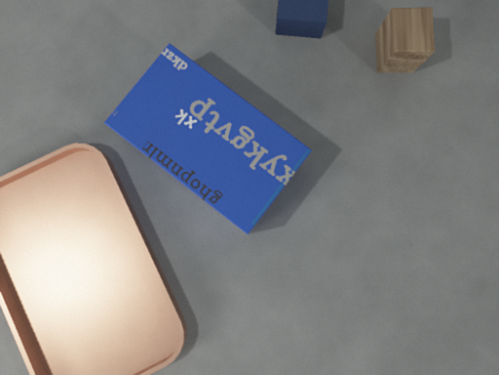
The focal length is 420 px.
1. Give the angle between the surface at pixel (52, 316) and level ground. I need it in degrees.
0°
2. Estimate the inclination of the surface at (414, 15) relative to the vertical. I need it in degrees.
90°
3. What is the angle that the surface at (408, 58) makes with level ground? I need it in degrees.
90°
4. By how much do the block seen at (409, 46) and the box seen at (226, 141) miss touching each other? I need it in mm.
89 millimeters
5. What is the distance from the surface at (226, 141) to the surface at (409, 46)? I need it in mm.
140 millimeters
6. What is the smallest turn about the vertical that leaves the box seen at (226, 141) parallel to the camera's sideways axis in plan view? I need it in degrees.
38°
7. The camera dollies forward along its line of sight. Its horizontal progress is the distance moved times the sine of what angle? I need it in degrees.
6°
